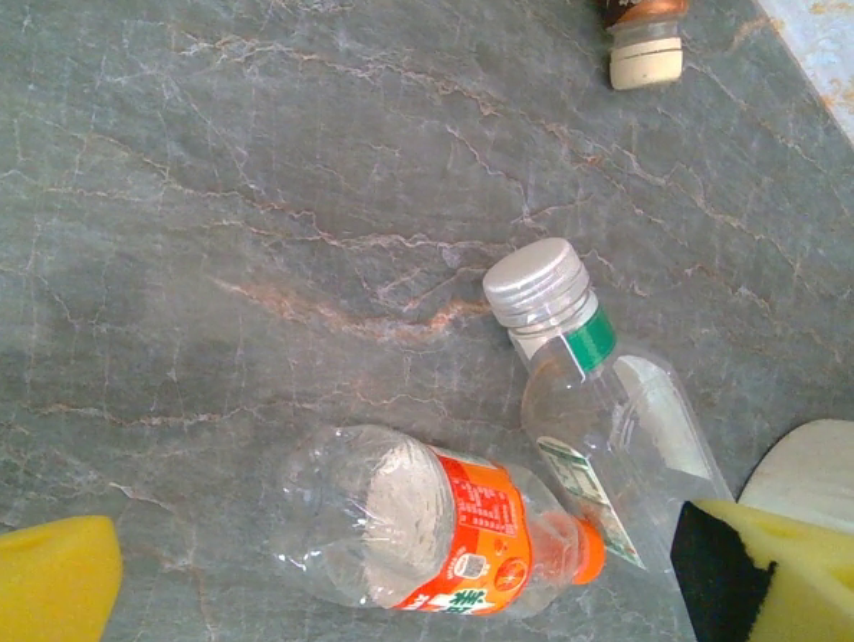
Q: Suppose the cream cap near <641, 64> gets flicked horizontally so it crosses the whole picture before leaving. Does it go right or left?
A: Left
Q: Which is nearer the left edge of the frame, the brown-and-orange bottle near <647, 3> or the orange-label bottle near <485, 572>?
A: The orange-label bottle
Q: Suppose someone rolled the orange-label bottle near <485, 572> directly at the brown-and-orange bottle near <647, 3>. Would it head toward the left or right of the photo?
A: Right
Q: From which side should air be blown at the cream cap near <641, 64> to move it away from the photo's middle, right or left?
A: Left
